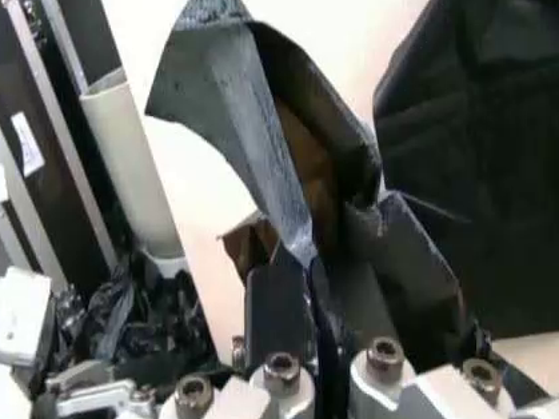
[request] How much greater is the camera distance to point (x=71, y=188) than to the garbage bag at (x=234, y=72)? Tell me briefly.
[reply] Roughly 97.1 cm.
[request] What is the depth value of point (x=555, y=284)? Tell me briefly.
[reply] I'd say 46.7 cm.
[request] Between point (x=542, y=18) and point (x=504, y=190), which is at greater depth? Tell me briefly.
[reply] Point (x=504, y=190) sits farther back.
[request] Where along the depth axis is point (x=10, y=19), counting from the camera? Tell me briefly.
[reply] Roughly 97.4 cm.
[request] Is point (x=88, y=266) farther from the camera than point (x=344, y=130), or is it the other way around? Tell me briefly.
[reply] Point (x=88, y=266) is the more distant one.
